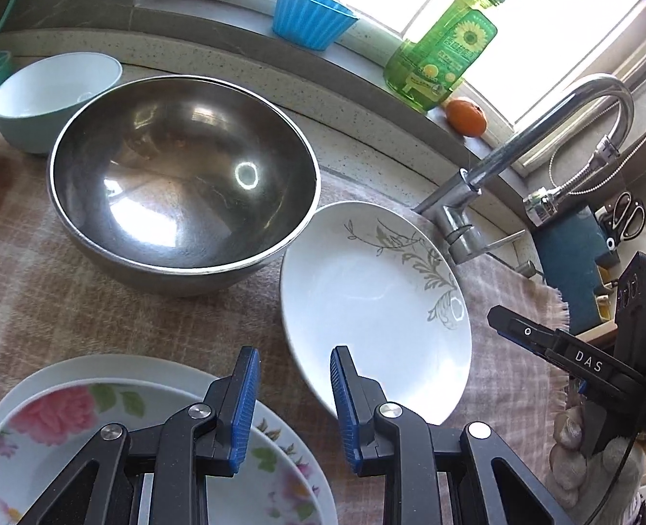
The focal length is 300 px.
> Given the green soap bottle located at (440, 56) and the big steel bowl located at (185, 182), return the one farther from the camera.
the green soap bottle
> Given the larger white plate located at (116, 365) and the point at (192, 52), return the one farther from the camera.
the point at (192, 52)
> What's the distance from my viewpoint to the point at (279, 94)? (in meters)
0.344m
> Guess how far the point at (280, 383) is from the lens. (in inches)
6.7in
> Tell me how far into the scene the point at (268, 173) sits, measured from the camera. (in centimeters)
17.3cm
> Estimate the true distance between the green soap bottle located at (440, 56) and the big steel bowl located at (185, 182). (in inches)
14.0in
